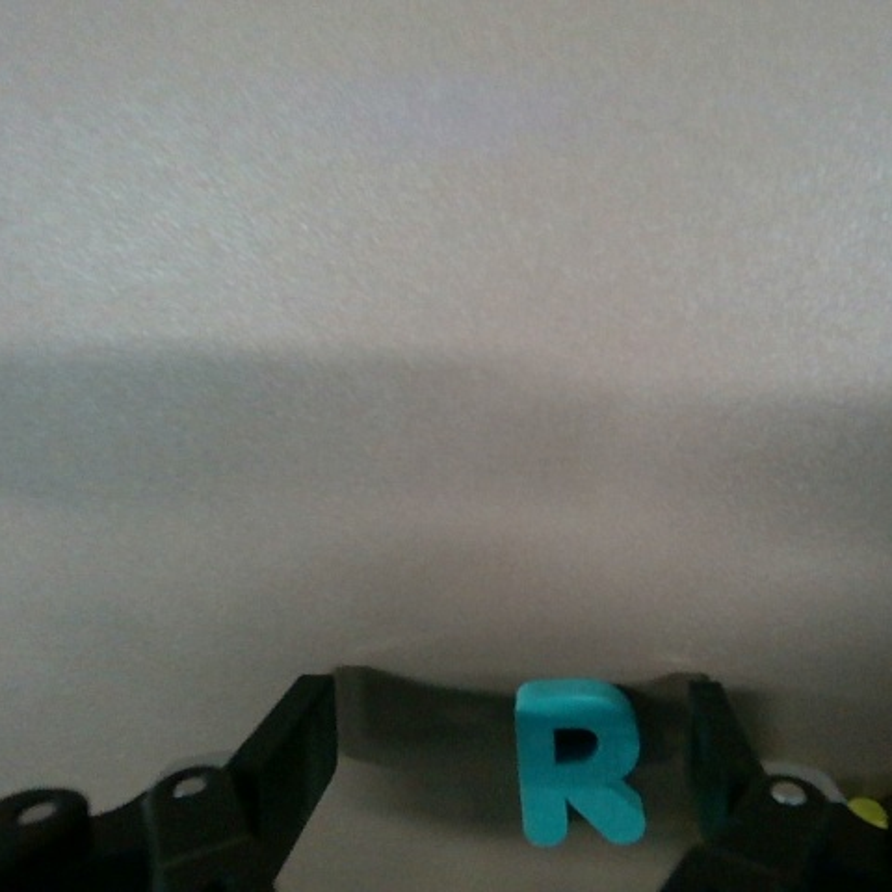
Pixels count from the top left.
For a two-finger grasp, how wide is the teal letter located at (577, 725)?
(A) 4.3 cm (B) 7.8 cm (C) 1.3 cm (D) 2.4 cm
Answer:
D
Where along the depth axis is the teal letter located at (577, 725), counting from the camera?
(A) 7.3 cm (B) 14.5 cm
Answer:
B
